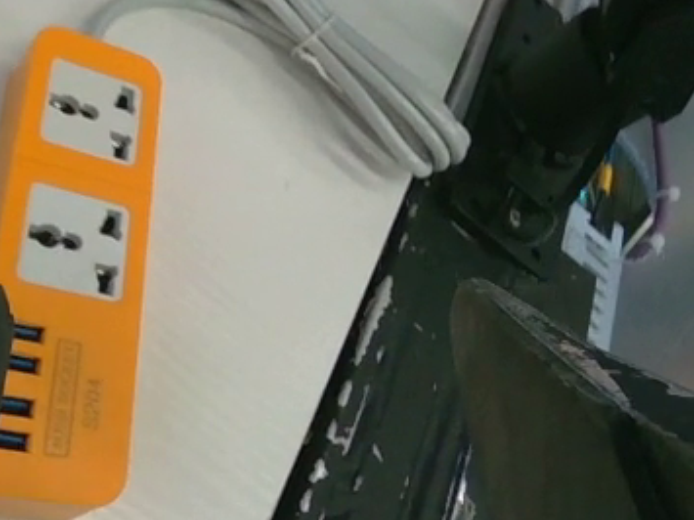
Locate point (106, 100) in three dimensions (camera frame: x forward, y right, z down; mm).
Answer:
(281, -83, -55)

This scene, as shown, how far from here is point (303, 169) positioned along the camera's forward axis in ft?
1.207

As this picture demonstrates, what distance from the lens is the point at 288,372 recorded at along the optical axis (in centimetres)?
32.4

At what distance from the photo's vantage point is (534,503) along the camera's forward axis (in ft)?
0.375

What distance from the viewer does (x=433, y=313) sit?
1.246ft

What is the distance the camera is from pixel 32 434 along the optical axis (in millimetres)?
227

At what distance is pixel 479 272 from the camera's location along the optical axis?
1.341ft

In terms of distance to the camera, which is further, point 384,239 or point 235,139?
point 384,239

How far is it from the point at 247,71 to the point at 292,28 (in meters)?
0.028

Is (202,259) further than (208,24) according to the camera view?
No

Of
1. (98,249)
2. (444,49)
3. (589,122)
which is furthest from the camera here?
(444,49)

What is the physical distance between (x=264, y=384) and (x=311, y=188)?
93 millimetres

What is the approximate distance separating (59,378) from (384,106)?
196 millimetres

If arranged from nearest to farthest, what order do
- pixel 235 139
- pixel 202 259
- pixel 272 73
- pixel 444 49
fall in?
pixel 202 259 → pixel 235 139 → pixel 272 73 → pixel 444 49

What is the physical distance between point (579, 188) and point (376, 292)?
0.146 metres

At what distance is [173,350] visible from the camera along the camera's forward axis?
0.297 metres

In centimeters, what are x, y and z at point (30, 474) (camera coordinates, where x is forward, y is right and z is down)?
(22.3, -8.6, 5.8)

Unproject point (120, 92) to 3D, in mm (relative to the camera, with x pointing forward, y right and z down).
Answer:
(286, -80, -59)

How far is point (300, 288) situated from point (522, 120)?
17.2cm

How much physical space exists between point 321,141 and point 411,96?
4.5 cm

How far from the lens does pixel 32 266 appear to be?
0.798 feet

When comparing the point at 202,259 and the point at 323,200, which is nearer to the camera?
the point at 202,259

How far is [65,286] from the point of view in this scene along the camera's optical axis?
0.248m
